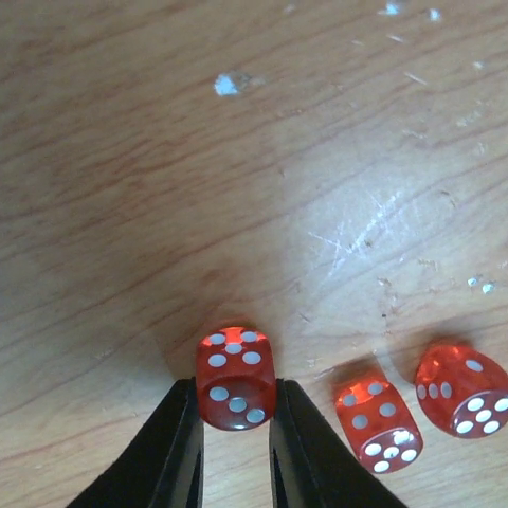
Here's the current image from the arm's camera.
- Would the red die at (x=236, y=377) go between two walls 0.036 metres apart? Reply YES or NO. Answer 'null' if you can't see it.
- YES
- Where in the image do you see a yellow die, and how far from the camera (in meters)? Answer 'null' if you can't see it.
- null
